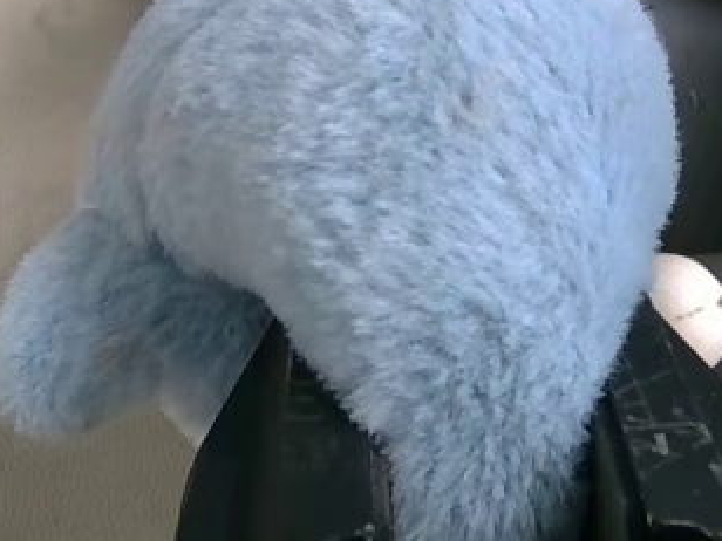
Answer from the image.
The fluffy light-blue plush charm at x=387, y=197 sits 0.064 meters from the camera.
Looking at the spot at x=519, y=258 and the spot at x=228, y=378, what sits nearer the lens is the spot at x=519, y=258.
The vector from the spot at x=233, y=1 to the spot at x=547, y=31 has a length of 0.025 meters.
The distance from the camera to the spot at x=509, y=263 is 0.064 meters.
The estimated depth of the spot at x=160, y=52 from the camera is 0.078 meters.
